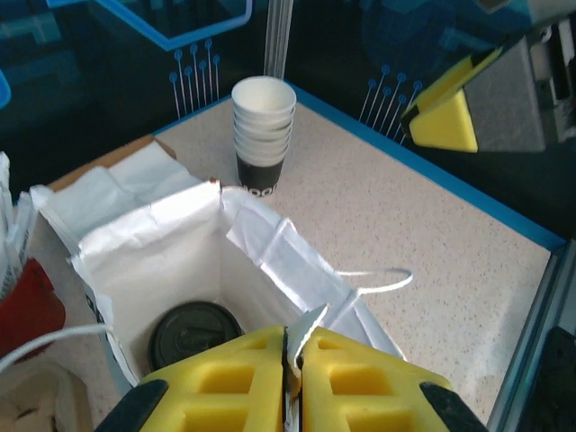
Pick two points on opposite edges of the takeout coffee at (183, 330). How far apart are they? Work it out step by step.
True size ≈ 8.0 cm
Endpoints: (147, 345), (229, 313)
Size in pixels = √((229 − 147)² + (345 − 313)²) = 88 px
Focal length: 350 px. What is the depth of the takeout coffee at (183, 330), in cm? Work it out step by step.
Depth = focal length × true size ÷ size in pixels = 350 × 8.0 ÷ 88 = 31.8 cm
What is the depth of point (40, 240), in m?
0.51
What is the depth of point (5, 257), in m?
0.35
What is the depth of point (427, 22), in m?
0.60
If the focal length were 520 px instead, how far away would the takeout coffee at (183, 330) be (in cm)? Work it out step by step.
Depth = focal length × true size ÷ size in pixels = 520 × 8.0 ÷ 88 = 47.3 cm
